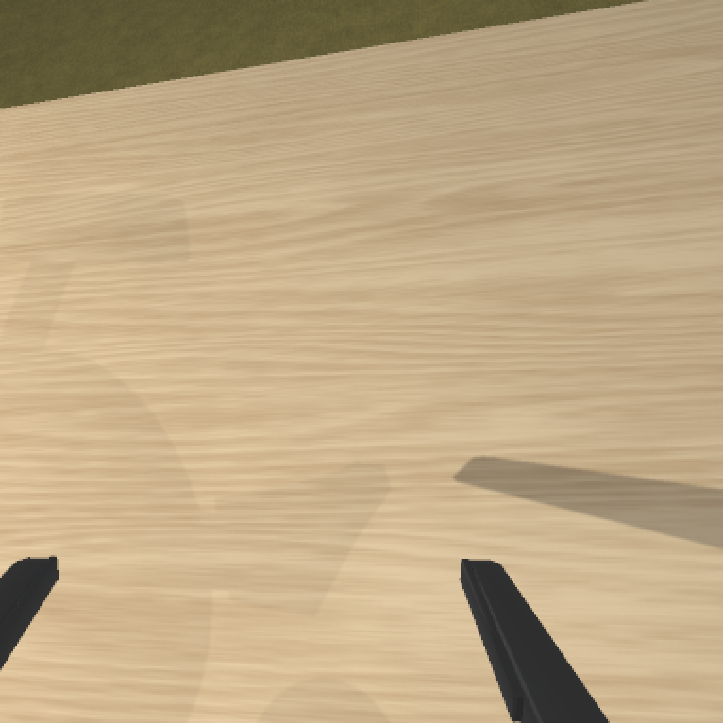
Query: Along the approach axis, how far is the surface at (129, 680) ahead of the jaws? Use a full sentence.
Result: The along-axis distance from the fingertips to the surface at (129, 680) works out to 2.2 centimeters.
Query: Along the approach axis, how far is the surface at (484, 378) ahead of the jaws? Use a full sentence.
Result: The along-axis distance from the fingertips to the surface at (484, 378) works out to 6.2 centimeters.
Query: Along the approach axis, how far is the surface at (361, 97) ahead of the jaws? Use a full sentence.
Result: The along-axis distance from the fingertips to the surface at (361, 97) works out to 17.5 centimeters.
Query: Check whether the end effector's approach axis comes within 3 centimeters of the surface at (129, 680). Write 1 for yes and 0 for no.
Result: 0
Query: Which side of the fingers is the surface at (484, 378) on, and how far over? Use a full sentence.
Result: Centering the tool tip on the surface at (484, 378) calls for a sideways translation of 6.2 centimeters to the right.
Query: For alignment with the surface at (361, 97), is a left correction of the hand required? Write 1 for yes and 0 for no.
Result: 0
